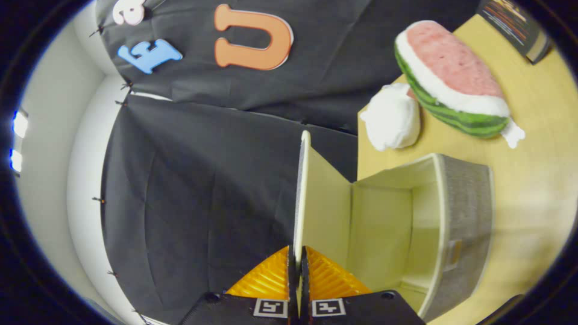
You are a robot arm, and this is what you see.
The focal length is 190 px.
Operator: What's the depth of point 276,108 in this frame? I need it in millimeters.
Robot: 956 mm.
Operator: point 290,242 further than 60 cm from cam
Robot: Yes.
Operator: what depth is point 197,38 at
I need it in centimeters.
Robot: 56.7 cm.
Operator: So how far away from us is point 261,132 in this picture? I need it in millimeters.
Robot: 1004 mm.
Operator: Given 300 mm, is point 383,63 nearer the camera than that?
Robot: No.
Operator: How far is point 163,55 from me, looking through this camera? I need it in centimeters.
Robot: 65.9 cm.
